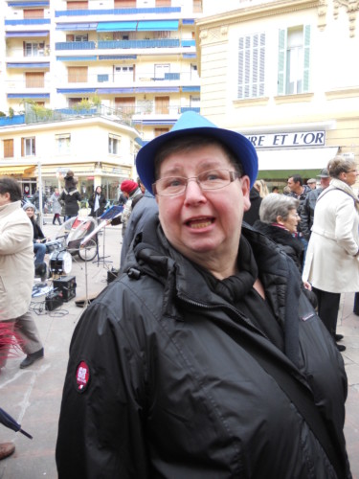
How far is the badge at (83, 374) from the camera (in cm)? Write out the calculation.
Endpoints: (82, 360), (82, 391)
True size ≈ 6.1 cm
Apparent size = 391 − 360 = 31 px
Focal length ≈ 370 px
Depth = focal length × true size ÷ apparent size = 370 × 6.1 ÷ 31 = 72.8 cm
